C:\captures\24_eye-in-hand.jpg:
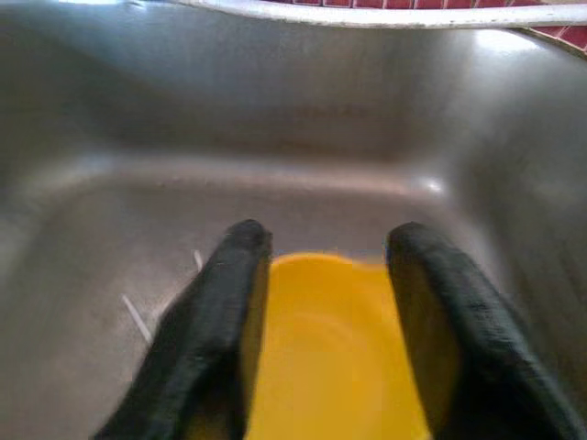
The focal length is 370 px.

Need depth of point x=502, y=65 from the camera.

That's 22.3 cm.

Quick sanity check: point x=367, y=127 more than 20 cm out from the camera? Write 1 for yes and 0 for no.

1

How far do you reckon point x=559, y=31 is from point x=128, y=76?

I get 26.7 cm.

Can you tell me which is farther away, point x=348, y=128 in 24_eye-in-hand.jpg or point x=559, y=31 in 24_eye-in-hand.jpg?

Point x=348, y=128 in 24_eye-in-hand.jpg, I'd say.

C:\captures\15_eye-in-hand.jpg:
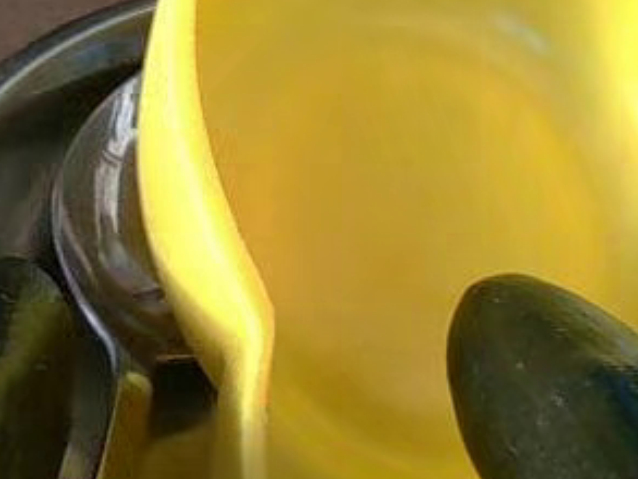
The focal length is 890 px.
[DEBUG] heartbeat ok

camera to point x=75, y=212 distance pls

Depth: 12.9 cm.

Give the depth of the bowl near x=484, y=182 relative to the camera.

Looks like 16.5 cm.

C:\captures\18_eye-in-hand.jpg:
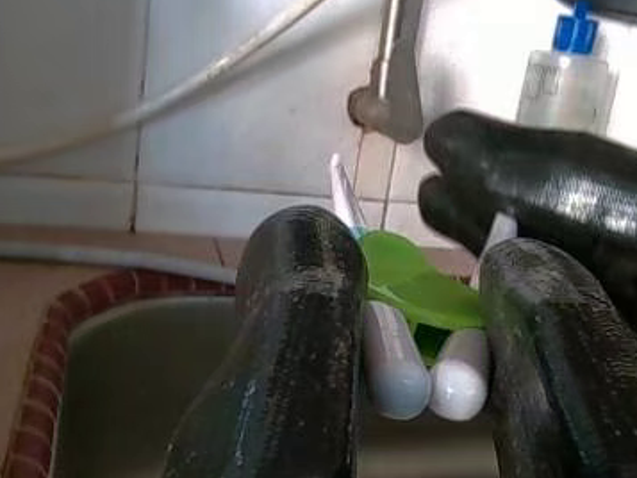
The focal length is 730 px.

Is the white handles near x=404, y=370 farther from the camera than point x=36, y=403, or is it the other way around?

Looks like point x=36, y=403.

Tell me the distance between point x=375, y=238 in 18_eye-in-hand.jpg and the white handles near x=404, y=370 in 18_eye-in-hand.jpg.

Roughly 4.7 cm.

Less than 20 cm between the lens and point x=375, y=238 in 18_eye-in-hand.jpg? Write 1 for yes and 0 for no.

1

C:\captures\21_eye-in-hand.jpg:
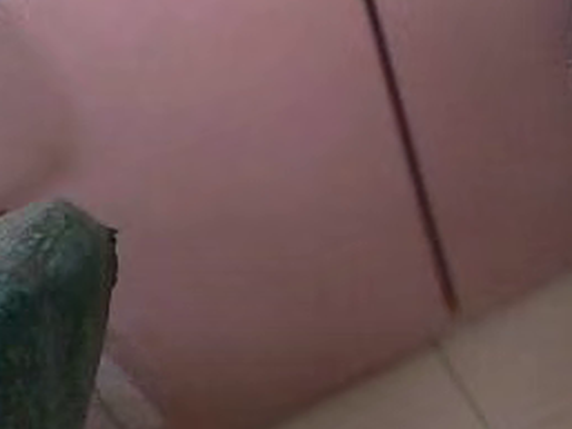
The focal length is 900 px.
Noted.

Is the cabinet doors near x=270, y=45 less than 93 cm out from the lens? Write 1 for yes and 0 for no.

1

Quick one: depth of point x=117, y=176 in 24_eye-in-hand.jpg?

About 30.1 cm from the camera.

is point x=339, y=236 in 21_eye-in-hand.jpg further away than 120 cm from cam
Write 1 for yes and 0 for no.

0

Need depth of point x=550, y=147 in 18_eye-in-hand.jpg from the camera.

Estimated at 17.2 cm.

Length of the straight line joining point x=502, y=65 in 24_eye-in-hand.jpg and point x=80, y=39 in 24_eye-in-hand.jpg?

Estimated: 26.5 cm.

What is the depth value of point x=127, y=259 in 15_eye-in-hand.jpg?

I'd say 12.5 cm.

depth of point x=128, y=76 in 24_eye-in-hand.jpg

Maybe 24.9 cm.

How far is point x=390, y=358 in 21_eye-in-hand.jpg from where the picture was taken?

Estimated at 98.2 cm.

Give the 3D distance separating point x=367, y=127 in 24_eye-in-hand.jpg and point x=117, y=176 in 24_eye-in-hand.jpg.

~20.4 cm

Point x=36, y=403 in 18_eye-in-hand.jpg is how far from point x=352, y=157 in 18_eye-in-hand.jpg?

Just about 30.5 cm.

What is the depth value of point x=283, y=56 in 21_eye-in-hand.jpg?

That's 65.1 cm.

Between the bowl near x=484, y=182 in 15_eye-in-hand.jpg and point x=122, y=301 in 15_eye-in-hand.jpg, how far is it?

About 7.3 cm apart.

